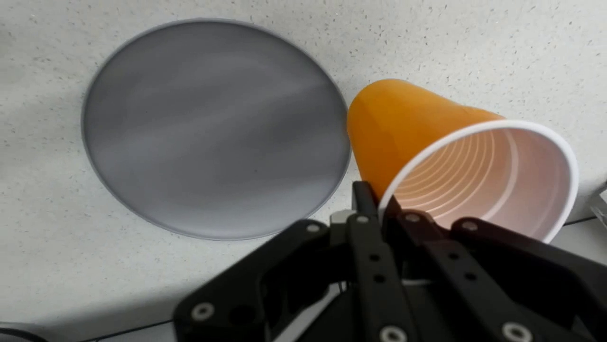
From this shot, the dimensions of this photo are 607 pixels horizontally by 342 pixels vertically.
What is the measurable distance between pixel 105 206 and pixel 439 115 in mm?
401

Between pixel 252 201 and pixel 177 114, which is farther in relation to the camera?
pixel 252 201

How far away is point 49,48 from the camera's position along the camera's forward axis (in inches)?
11.74

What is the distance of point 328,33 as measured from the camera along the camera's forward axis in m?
0.311

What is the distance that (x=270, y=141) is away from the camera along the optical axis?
1.207 feet

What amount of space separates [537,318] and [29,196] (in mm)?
479

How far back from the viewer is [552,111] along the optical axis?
1.255ft

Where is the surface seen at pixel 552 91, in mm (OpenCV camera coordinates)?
(260, -84, 368)

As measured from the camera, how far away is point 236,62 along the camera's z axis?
31.4 centimetres

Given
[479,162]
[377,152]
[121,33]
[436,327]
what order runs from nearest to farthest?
[436,327] → [377,152] → [479,162] → [121,33]

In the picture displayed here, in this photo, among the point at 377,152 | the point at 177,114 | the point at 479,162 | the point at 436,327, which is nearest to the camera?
the point at 436,327

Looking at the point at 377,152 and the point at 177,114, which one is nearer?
the point at 377,152

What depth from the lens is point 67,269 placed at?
1.544ft

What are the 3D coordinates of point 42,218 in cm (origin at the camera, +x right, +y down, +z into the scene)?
(-31.2, 5.6, 41.3)

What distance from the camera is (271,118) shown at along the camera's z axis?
1.153ft

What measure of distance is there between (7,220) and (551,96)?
2.059ft

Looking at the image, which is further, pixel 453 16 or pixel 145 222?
pixel 145 222

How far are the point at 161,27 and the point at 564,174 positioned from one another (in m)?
0.299

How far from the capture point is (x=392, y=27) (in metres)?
0.312

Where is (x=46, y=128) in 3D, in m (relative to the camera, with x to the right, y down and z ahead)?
(-0.256, -0.043, 0.343)

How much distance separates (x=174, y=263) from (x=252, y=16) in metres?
0.353

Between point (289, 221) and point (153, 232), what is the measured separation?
6.89 inches

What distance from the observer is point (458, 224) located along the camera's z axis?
4.89 inches
